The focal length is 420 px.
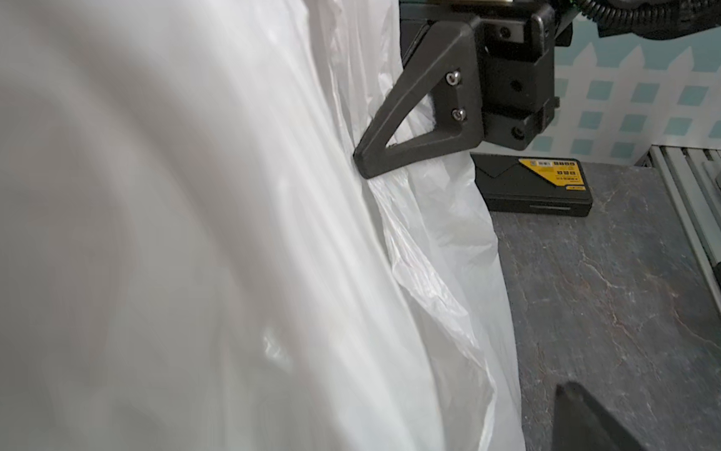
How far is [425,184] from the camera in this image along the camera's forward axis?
23.9 cm

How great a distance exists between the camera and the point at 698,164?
59.1cm

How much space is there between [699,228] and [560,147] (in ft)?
0.707

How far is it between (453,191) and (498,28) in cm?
9.5

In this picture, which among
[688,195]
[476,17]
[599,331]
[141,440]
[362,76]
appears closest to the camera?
[141,440]

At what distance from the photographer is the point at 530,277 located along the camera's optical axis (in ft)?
1.635

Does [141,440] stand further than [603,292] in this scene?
No

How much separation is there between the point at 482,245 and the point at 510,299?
0.215 m

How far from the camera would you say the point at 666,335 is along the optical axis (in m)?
0.440

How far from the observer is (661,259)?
498 millimetres

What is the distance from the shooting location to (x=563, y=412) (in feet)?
0.288

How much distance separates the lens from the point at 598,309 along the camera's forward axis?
0.465m

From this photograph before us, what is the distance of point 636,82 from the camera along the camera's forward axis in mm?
560

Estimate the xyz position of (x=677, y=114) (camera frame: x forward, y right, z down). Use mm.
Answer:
(580, 464, -151)

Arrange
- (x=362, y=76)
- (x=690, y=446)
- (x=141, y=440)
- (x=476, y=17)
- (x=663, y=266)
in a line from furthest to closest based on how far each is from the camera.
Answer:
(x=663, y=266)
(x=690, y=446)
(x=476, y=17)
(x=362, y=76)
(x=141, y=440)

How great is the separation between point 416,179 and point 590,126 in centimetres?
52.6

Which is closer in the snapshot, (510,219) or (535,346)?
(535,346)

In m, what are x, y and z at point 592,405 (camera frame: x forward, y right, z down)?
(0.082, 0.044, 0.031)

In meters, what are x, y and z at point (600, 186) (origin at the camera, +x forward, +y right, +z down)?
(0.581, 0.343, -0.053)

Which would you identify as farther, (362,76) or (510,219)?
(510,219)

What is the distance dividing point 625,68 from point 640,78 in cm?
2.7

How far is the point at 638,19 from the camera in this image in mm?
218

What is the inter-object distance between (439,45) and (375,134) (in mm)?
52
